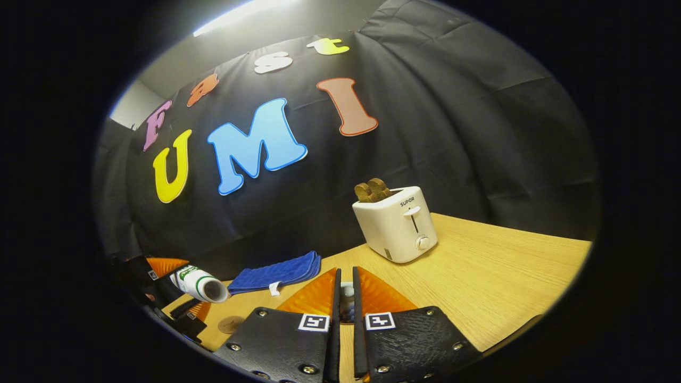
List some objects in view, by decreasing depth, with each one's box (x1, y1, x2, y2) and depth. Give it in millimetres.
orange letter: [317, 78, 378, 136]; 577 mm
blue letter: [207, 98, 308, 195]; 522 mm
blue cloth: [228, 251, 321, 295]; 436 mm
white toaster: [352, 186, 438, 263]; 298 mm

